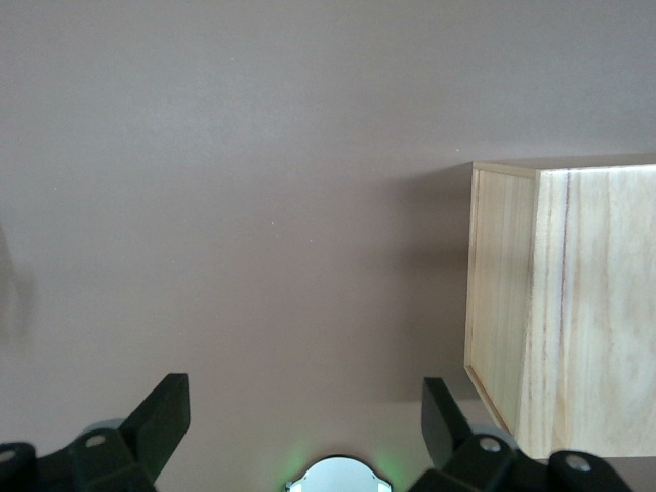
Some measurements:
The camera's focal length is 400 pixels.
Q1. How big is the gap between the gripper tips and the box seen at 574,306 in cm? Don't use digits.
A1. thirty-eight centimetres

